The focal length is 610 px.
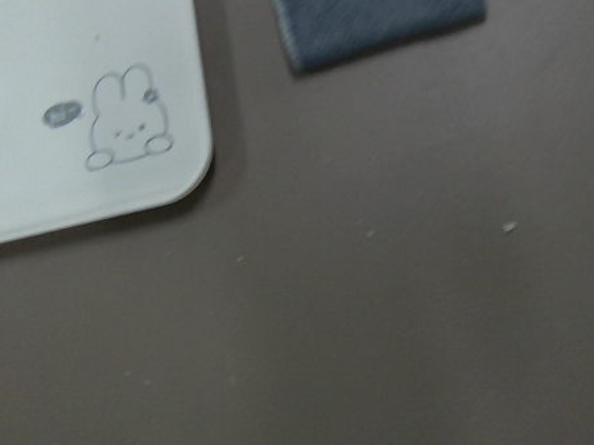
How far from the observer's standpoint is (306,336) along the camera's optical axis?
13.71 inches

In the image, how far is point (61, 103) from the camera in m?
0.412

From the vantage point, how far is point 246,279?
0.363 meters

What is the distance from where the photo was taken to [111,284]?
0.385 m

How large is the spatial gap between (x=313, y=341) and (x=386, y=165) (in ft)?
0.355

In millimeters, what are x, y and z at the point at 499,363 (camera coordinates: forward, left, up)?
(319, -107, -74)

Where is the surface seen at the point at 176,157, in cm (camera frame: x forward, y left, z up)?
(38.3, 7.4, 4.0)

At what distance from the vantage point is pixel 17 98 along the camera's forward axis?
42.2 centimetres

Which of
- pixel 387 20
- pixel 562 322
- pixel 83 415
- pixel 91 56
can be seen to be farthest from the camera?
pixel 91 56

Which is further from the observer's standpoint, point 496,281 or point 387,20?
point 387,20

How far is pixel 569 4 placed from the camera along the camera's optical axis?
13.21 inches

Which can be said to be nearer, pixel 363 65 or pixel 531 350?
pixel 531 350

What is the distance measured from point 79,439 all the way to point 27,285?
10.0 cm

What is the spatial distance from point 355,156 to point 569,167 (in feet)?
0.392

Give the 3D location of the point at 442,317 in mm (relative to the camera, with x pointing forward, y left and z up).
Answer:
(330, -79, -52)

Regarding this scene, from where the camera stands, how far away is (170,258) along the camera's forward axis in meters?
0.377

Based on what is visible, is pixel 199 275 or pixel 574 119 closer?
pixel 574 119

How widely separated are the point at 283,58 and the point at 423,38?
0.087 meters

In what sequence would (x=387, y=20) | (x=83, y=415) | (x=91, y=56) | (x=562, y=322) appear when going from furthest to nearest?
(x=91, y=56) > (x=83, y=415) > (x=387, y=20) > (x=562, y=322)

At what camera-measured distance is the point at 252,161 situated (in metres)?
0.373

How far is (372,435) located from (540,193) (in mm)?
159

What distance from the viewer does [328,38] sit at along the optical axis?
0.361m

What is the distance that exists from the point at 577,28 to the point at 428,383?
21.6 cm
